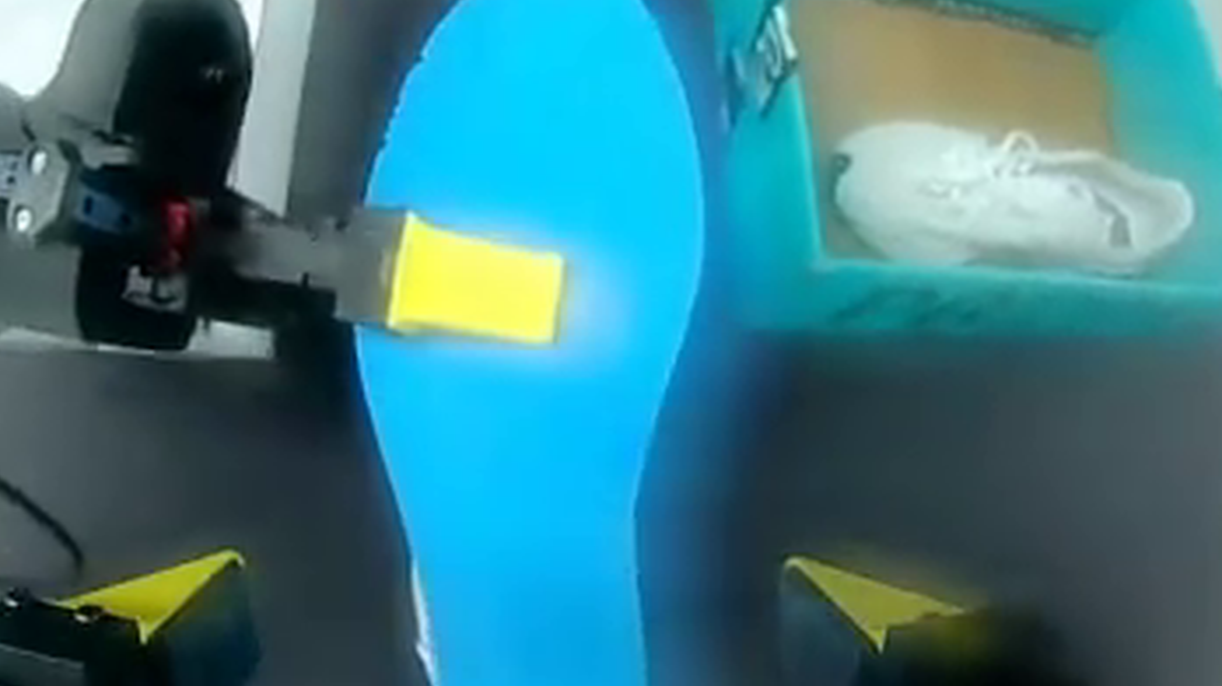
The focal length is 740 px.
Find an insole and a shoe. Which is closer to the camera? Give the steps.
Insole: at (540, 127), depth ≈ 18.9 cm
Shoe: at (922, 190), depth ≈ 42.8 cm
Depths: 18.9 < 42.8
Closer to the camera: insole
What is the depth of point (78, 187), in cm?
13.6
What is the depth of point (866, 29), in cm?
52.5
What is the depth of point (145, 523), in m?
0.467
